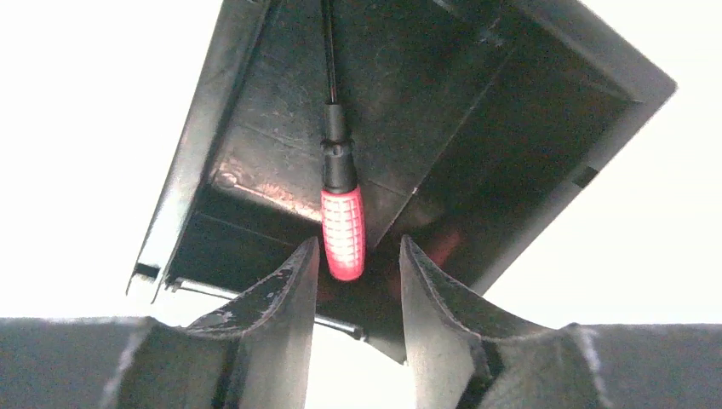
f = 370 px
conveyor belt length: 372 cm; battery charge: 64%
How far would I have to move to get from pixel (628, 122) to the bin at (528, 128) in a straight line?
Approximately 3.7 centimeters.
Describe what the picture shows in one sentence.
A tool with a red and black handle and a thin dark shaft lies in a dark tray on a bright white surface, with two gripper fingers reaching in from the bottom.
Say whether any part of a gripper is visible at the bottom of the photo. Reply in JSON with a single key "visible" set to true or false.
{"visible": true}
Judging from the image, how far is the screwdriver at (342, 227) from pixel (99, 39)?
Approximately 12.6 centimeters.
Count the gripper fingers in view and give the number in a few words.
Two fingers
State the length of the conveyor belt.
372 cm
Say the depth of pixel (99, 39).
Approximately 14.1 centimeters.
